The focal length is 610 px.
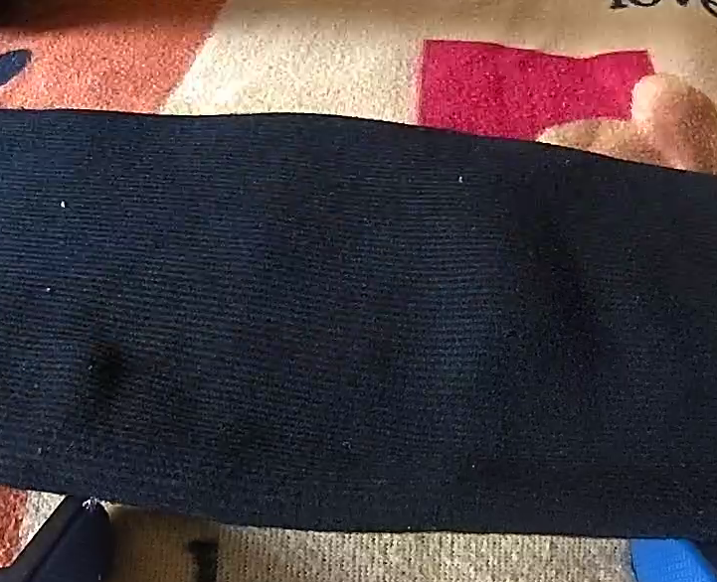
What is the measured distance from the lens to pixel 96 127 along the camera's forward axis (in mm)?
136

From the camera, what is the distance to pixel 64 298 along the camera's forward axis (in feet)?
0.344

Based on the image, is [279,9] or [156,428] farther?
[279,9]

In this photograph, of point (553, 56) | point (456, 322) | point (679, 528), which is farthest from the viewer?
point (553, 56)

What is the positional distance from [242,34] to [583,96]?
0.125 metres

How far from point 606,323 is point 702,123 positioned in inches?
4.54

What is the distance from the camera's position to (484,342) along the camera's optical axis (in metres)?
0.105

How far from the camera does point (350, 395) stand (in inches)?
3.87

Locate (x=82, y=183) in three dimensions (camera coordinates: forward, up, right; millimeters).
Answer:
(123, 24, -60)

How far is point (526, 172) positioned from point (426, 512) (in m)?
0.080

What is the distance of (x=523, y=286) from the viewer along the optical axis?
0.112m

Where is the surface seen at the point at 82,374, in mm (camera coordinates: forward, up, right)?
(96, -14, -47)

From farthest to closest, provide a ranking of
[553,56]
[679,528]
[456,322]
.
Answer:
1. [553,56]
2. [456,322]
3. [679,528]

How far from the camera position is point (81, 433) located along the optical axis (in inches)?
3.53

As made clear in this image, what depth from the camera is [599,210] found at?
12.8 centimetres

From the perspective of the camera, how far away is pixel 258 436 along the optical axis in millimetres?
93

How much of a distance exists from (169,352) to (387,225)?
0.048m

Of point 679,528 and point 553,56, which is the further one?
point 553,56

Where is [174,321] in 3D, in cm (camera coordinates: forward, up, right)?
(10.4, -0.5, -3.2)

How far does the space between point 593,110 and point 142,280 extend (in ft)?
0.498

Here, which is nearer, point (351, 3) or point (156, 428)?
point (156, 428)

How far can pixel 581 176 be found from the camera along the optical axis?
0.135 metres

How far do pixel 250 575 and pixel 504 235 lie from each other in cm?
8.2
